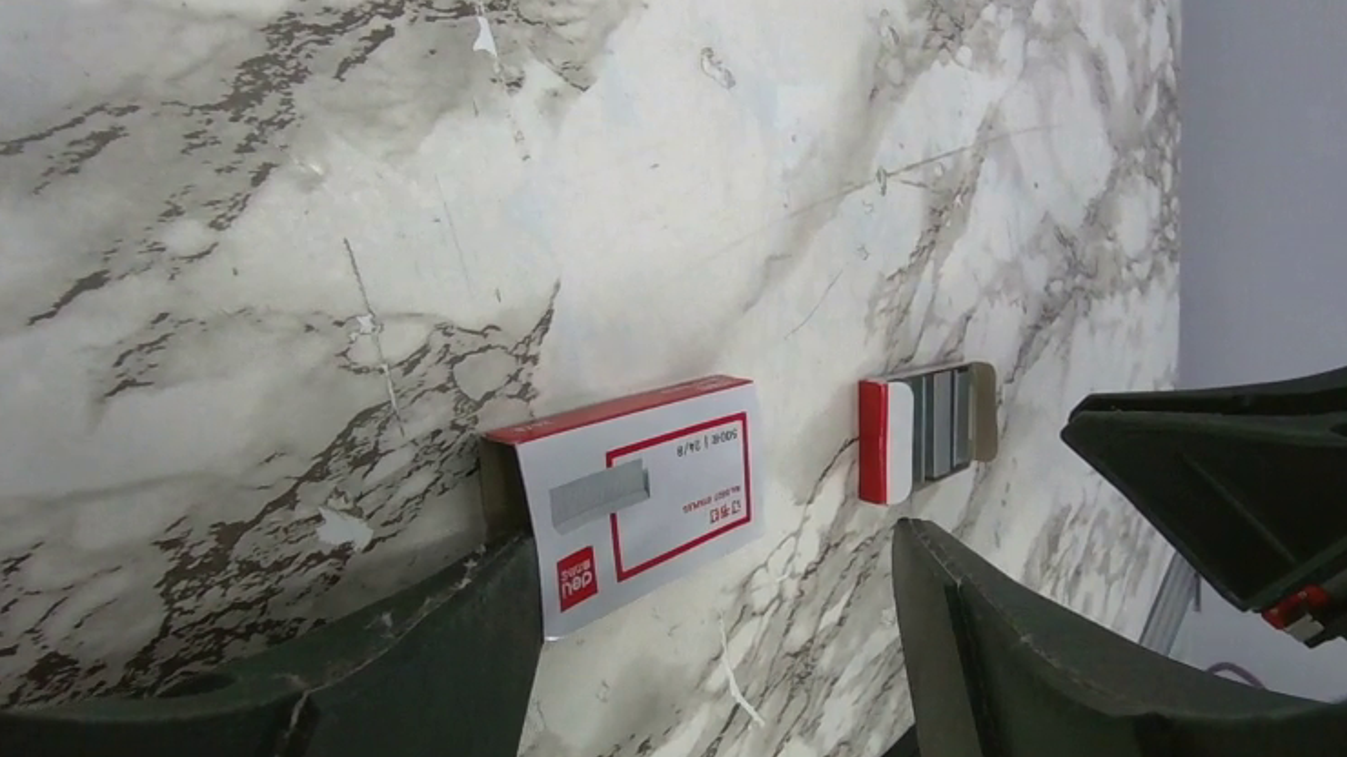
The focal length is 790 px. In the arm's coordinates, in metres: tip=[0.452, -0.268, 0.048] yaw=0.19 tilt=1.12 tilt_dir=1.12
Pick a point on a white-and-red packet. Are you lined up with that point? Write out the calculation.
White-and-red packet: at (623, 477)
Spot straight below the gripper: (652, 524)
Offset right in the image ≈ -0.008 m
Offset up in the image ≈ 0.011 m
Image right, in the arm's axes = (cos(yaw), sin(yaw)) = (cos(0.19), sin(0.19)) = (0.982, 0.189)
Image up, in the arm's axes = (-sin(yaw), cos(yaw)) = (-0.189, 0.982)
Move = offset right * image right + offset up * image up = -0.008 * (0.982, 0.189) + 0.011 * (-0.189, 0.982) = (-0.010, 0.009) m
New position = tip + move = (0.452, -0.268) + (-0.010, 0.009) = (0.442, -0.259) m
Length of the move = sqrt((-0.010)^2 + 0.009^2) = 0.013 m
Lined up (within 0.02 m)? 0.013 < 0.02, so yes
